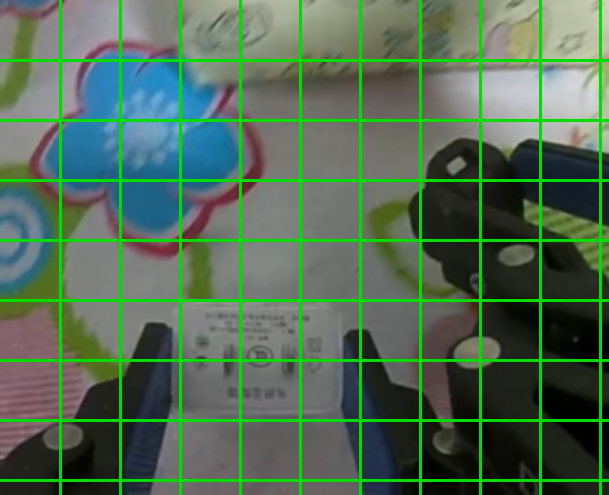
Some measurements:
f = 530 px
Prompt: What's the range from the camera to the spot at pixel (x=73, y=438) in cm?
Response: 7.5 cm.

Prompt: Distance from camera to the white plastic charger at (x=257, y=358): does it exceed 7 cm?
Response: Yes.

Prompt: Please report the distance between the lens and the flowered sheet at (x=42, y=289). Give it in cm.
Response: 16.6 cm.

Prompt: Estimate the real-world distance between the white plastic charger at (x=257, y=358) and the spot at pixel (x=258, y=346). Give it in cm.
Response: 0.3 cm.

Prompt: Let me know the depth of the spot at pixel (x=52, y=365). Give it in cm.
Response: 15.8 cm.

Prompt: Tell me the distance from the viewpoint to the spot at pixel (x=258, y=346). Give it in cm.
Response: 11.3 cm.

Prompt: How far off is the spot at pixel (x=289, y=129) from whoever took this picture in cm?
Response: 19.6 cm.

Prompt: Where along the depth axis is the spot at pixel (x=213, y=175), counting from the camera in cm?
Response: 18.6 cm.

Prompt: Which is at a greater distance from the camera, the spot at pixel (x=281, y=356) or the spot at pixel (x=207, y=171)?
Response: The spot at pixel (x=207, y=171).

